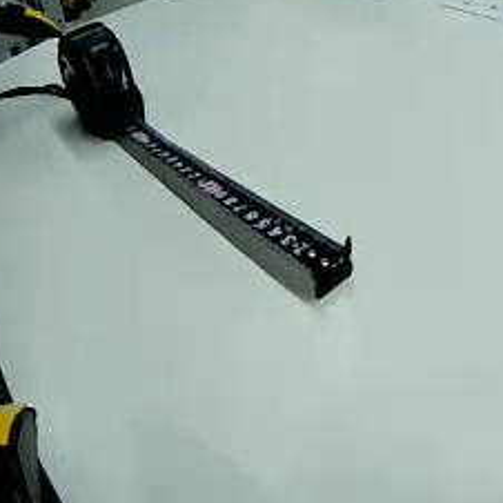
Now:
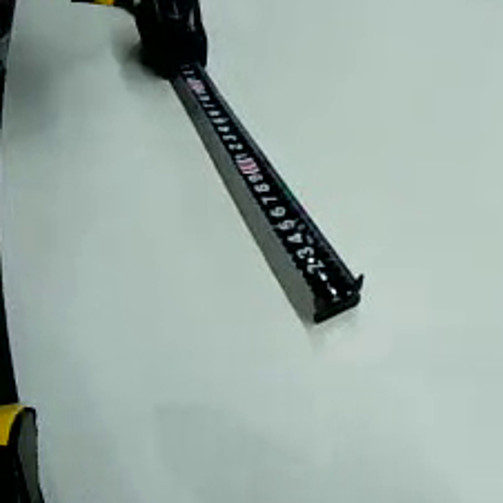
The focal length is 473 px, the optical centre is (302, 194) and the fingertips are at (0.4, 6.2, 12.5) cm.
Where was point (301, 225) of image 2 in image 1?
[277, 220]
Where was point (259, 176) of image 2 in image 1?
[224, 193]
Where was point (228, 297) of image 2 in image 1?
[222, 299]
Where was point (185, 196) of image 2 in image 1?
[154, 228]
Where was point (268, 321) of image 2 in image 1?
[263, 307]
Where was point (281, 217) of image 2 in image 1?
[256, 218]
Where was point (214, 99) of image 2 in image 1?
[161, 143]
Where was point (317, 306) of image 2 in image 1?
[315, 280]
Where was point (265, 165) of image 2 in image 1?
[227, 182]
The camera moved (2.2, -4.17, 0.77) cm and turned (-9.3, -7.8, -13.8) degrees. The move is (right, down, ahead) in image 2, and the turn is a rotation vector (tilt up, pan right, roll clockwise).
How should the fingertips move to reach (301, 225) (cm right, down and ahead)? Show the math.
Match in image 1: (277, 220)
Lens distortion: small
Without the rotation = (277, 220) rotated by (9.3, 7.8, 13.8) degrees = (345, 145)
Parallax in y = 145 - 225 = -80 px
Pixels from centre = 145 - 194 = -49 px
Depth = (focal length * move down - pixels from centre * move ahead) / parallax = (473 * (-4.17) - (-49) * 0.77) / (-80) = (-1972.41 - (-37.73)) / (-80) = -1934.68 / (-80) = 24.2 cm
Right of the camera = (x - centre x) * depth / focal length = (301 - 302) * 24.2 / 473 = -0.1 cm
Down from the camera = (y - centre y) * depth / focal length = (225 - 194) * 24.2 / 473 = 1.6 cm
From the fingertips = (right, down, depth) - fingertips = (-0.1, 1.6, 24.2) - (0.4, 6.2, 12.5) = (-0.5, -4.6, 11.7) cm
Between the fingers? no
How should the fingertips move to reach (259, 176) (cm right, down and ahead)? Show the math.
Match in image 1: (224, 193)
Lens distortion: small
Without the rotation = (224, 193) rotated by (9.3, 7.8, 13.8) degrees = (300, 106)
Parallax in y = 106 - 176 = -70 px
Pixels from centre = 106 - 194 = -88 px
Depth = (focal length * move down - pixels from centre * move ahead) / parallax = (473 * (-4.17) - (-88) * 0.77) / (-70) = (-1972.41 - (-67.76)) / (-70) = -1904.65 / (-70) = 27.2 cm
Right of the camera = (x - centre x) * depth / focal length = (259 - 302) * 27.2 / 473 = -2.5 cm
Down from the camera = (y - centre y) * depth / focal length = (176 - 194) * 27.2 / 473 = -1.0 cm
From the fingertips = (right, down, depth) - fingertips = (-2.5, -1.0, 27.2) - (0.4, 6.2, 12.5) = (-2.9, -7.2, 14.7) cm
Between the fingers? no
